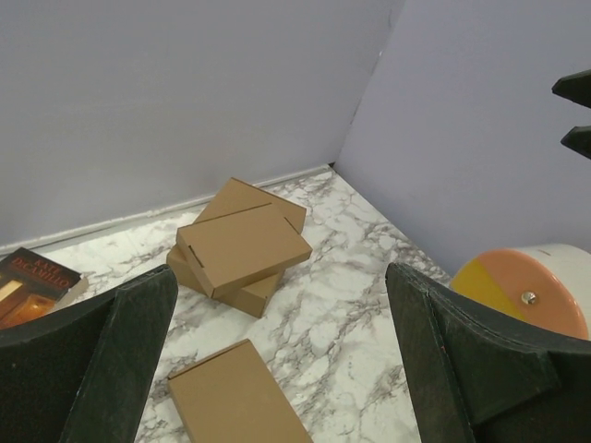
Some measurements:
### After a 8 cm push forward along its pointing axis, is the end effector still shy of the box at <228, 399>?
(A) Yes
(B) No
(B) No

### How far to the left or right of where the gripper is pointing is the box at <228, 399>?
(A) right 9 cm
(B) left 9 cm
(B) left 9 cm

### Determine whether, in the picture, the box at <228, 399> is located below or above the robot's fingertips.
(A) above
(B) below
(B) below

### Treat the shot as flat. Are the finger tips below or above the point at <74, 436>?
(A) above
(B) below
(A) above

